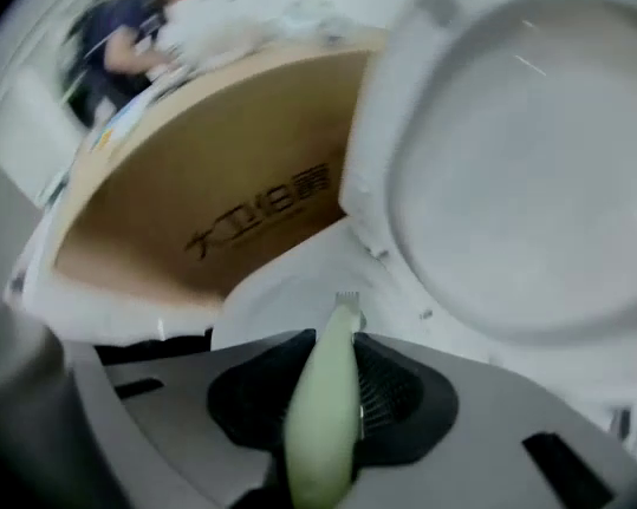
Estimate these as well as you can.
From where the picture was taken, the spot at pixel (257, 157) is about 26.3 cm away.
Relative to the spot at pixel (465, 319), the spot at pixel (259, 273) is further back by 18.9 cm.
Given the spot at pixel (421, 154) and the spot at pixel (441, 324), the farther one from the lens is the spot at pixel (441, 324).
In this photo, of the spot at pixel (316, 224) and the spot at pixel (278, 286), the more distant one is the spot at pixel (316, 224).
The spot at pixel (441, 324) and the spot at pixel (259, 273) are 33.4 cm apart.
